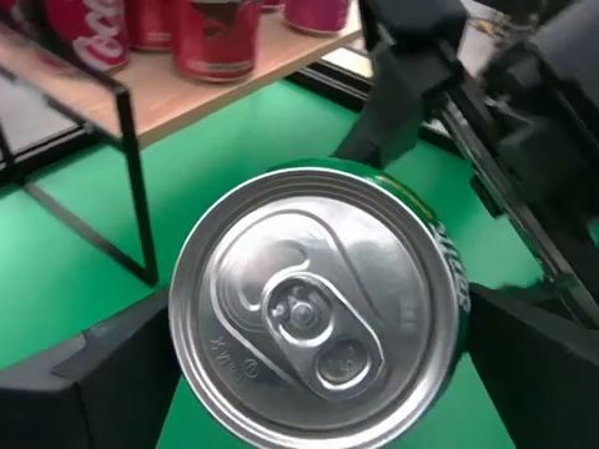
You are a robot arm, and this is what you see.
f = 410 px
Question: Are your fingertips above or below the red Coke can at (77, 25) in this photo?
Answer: below

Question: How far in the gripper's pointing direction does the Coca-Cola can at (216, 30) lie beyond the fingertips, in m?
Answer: approximately 0.200 m

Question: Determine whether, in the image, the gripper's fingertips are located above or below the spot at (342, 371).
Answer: above

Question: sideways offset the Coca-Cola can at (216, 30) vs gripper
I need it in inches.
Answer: 2.4 in left

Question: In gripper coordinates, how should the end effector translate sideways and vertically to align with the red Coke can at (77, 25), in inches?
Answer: 5.7 in left, 3.5 in up

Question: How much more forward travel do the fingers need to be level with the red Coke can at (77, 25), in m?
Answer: approximately 0.185 m

